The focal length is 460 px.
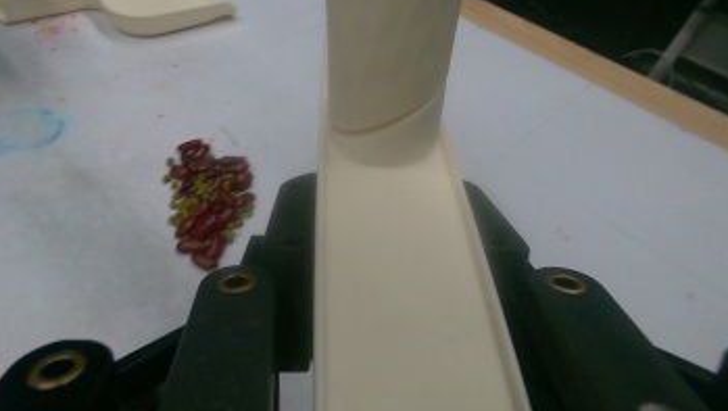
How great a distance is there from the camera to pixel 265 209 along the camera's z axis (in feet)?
0.863

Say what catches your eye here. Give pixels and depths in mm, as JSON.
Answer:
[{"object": "brush", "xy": [399, 261], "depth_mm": 80}]

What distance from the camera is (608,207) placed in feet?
1.001

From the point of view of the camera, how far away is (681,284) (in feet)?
0.888

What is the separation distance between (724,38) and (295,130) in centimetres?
155.8

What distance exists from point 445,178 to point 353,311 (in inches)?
1.36

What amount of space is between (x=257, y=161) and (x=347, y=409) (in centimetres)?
24.0

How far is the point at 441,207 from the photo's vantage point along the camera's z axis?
0.088 meters

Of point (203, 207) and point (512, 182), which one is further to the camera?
point (512, 182)

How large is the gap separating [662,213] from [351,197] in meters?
0.296

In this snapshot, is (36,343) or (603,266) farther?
(603,266)

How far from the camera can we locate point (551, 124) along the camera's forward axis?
359mm

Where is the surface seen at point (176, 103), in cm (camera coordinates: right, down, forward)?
(-13.4, -7.3, 31.6)

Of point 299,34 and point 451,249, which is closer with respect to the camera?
point 451,249

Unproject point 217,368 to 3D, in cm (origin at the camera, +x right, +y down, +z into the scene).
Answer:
(-1.8, 2.0, 5.5)

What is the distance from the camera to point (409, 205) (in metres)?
0.088

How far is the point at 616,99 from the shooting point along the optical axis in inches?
15.52

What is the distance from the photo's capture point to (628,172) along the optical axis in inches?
13.10
